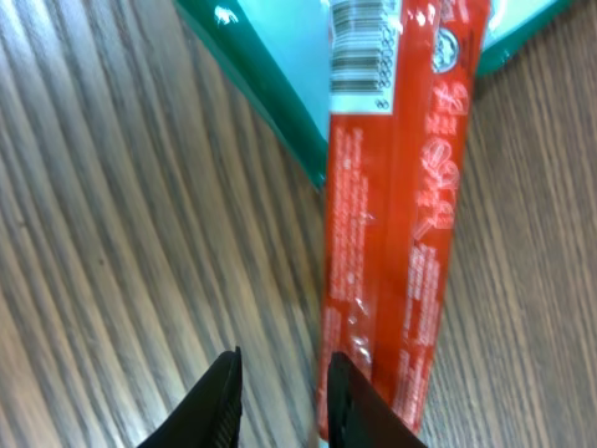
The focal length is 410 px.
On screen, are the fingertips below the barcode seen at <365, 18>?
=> yes
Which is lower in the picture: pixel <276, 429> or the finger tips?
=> pixel <276, 429>
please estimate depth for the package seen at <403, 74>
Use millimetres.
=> 75 mm
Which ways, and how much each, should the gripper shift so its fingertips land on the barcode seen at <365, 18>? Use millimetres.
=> right by 15 mm, up by 75 mm and forward by 13 mm
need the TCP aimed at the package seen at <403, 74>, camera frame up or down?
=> up
